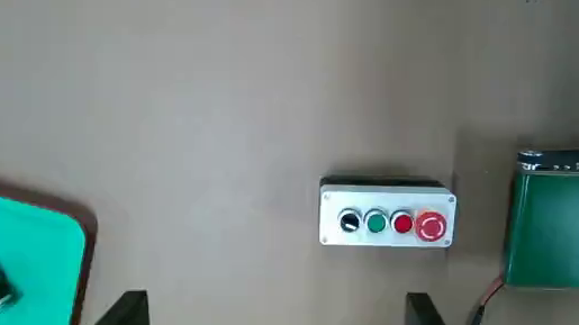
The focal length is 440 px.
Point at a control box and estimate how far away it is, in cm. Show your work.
Position in the image: (388, 215)
Edge pixels: (318, 210), (455, 214)
Apparent size = √((455 - 318)² + (214 - 210)²) = 137 px
Actual size ≈ 17.3 cm
Distance = focal length × actual size / apparent size = 440 × 17.3 / 137 = 55.6 cm
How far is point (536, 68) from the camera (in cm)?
57.6
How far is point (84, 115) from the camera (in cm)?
59.6
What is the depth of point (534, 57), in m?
0.573
